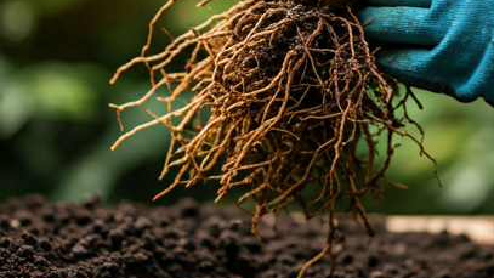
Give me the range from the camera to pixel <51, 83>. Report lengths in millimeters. 841 millimeters
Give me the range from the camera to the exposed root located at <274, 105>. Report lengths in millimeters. 517 millimeters
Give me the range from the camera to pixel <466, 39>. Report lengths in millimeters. 495 millimeters
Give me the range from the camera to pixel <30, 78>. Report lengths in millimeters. 853 millimeters
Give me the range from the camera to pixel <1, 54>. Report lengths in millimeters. 908 millimeters
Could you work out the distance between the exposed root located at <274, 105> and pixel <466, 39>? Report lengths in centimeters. 11.9 centimeters
